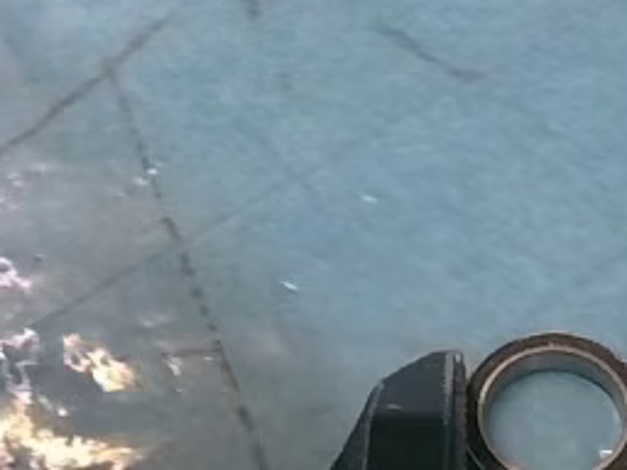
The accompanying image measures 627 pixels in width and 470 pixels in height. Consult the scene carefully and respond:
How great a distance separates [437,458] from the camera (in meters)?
0.08

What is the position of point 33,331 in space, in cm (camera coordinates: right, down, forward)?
(-3.4, 1.2, 12.4)

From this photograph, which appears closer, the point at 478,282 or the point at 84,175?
the point at 478,282

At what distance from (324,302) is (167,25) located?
6.6 cm

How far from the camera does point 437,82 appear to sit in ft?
0.47

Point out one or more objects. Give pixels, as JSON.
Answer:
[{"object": "small metal ring", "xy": [557, 419]}]

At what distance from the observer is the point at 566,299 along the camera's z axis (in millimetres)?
113

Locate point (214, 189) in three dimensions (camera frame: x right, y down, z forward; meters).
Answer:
(-0.013, -0.006, 0.136)

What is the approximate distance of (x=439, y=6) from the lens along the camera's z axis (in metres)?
0.16

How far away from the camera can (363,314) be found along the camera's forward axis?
11.6 centimetres

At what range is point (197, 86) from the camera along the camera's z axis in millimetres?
152

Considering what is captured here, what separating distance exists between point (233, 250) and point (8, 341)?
2.9cm

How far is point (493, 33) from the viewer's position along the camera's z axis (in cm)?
14.9

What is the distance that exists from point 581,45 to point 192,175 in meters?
0.06

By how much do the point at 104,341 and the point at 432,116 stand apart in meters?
0.06

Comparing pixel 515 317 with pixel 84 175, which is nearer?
pixel 515 317

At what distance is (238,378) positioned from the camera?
11.3cm

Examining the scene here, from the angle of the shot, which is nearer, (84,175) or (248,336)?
(248,336)
